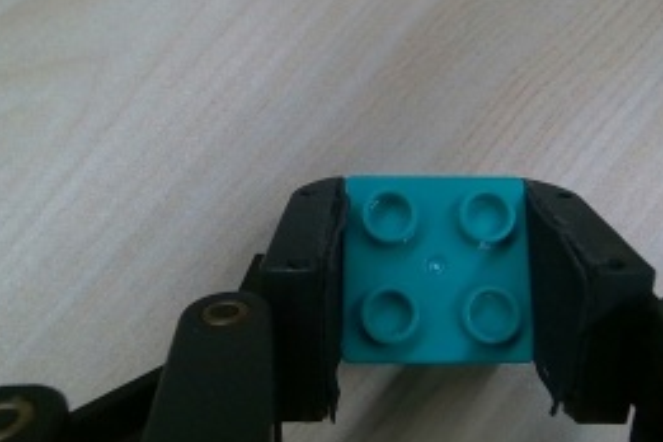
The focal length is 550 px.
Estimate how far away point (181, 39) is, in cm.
12.4
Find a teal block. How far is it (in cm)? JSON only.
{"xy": [438, 308], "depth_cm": 8.5}
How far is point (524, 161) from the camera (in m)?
0.119
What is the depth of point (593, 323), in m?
0.073
